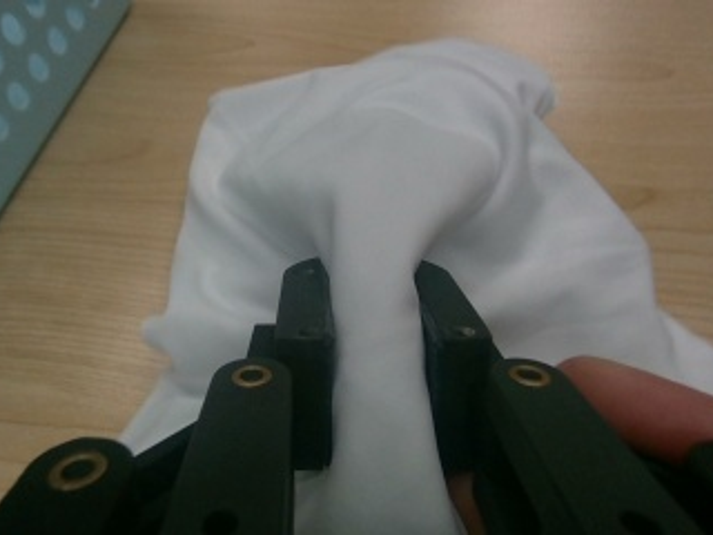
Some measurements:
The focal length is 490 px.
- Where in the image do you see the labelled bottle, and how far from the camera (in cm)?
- I can't find the labelled bottle in this picture.
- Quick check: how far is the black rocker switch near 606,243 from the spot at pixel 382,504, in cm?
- I don't see the black rocker switch anywhere in the frame.
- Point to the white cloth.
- 408,168
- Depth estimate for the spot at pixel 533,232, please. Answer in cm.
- About 14.1 cm.
